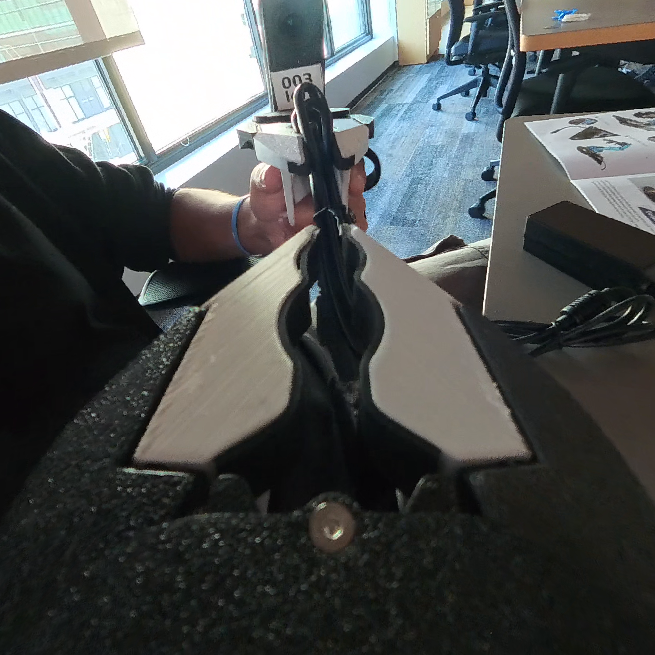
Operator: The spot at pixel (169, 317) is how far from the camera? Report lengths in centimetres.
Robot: 130.4 centimetres.
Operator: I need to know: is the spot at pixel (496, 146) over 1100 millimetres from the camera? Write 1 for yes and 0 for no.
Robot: 1
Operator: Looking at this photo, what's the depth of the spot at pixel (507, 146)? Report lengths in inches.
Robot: 20.0 inches.
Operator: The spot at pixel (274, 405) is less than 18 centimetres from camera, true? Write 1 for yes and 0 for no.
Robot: 1
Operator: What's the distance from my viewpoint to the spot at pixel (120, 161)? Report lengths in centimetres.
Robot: 171.1 centimetres.
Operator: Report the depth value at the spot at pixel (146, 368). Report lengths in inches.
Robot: 3.2 inches.
